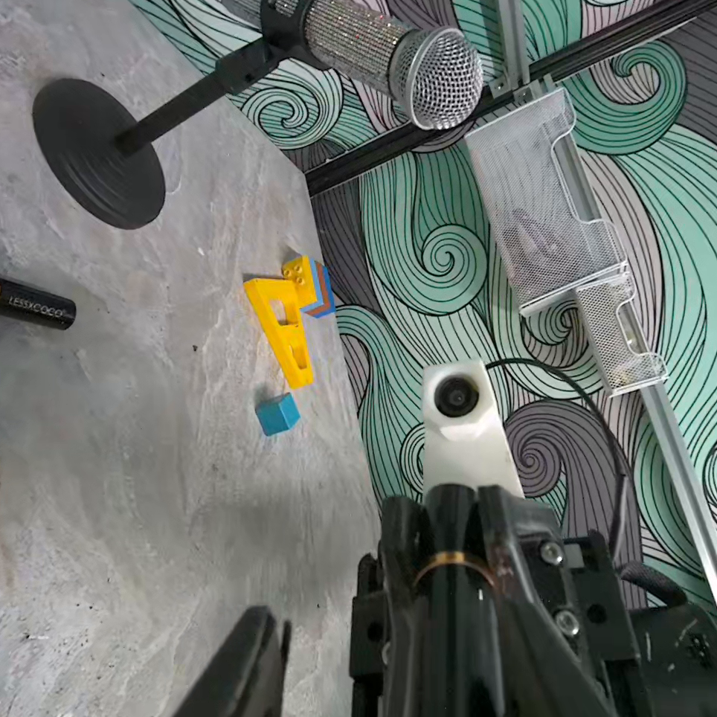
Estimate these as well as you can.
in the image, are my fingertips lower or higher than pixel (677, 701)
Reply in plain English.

In the image, the fingertips appear higher than pixel (677, 701).

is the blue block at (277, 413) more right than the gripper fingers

no

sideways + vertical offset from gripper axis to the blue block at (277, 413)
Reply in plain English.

Move 11.3 centimeters left and 19.8 centimeters down.

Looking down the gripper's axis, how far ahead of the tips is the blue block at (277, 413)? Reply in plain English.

The blue block at (277, 413): 36.1 centimeters.

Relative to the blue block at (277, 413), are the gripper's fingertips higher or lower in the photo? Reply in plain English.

In the photo, the gripper's fingertips appear lower than the blue block at (277, 413).

